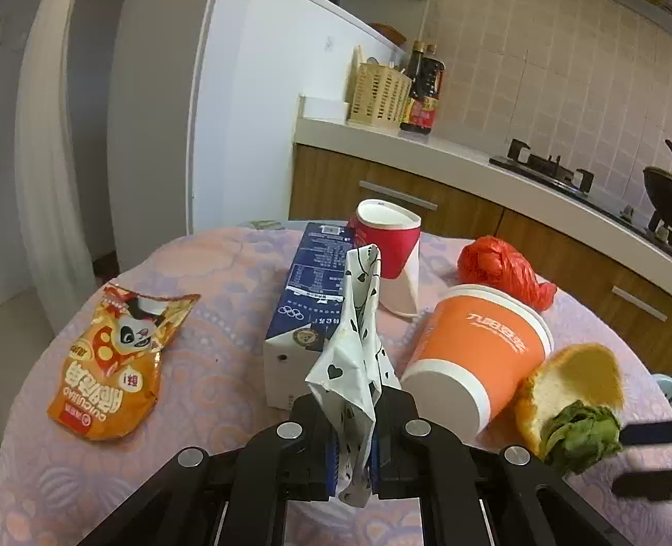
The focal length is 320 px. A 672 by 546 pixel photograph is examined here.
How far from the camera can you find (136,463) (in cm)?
11.6

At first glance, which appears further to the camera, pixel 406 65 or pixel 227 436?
pixel 406 65

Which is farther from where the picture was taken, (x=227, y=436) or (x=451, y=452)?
(x=227, y=436)

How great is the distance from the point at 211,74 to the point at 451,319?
410 mm

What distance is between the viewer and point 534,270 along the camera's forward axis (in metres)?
0.46

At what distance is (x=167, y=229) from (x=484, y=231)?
1.699ft

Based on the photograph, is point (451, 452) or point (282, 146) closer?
point (451, 452)

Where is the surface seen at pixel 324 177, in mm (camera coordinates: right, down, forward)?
(-22, -180, 586)

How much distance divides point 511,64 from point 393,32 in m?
0.39

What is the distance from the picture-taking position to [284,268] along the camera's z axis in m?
0.28

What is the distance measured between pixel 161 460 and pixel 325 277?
13.9 centimetres

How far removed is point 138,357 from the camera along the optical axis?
14.6cm

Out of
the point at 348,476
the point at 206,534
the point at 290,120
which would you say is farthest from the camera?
the point at 290,120

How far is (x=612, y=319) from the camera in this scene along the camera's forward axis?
1.304ft

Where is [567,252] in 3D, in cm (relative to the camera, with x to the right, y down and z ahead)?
(36.8, -3.7, 41.3)

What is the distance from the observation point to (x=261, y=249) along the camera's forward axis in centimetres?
30.3

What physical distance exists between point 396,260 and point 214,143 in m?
0.34

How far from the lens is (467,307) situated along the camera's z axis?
0.20 m

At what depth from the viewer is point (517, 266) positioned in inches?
10.44

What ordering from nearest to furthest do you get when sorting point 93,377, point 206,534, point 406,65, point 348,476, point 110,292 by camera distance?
point 206,534 < point 348,476 < point 93,377 < point 110,292 < point 406,65

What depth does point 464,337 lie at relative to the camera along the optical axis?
16.7cm

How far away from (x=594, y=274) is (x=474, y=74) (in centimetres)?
77.9

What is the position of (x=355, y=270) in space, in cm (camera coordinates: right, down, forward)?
(0.7, -0.1, 11.5)
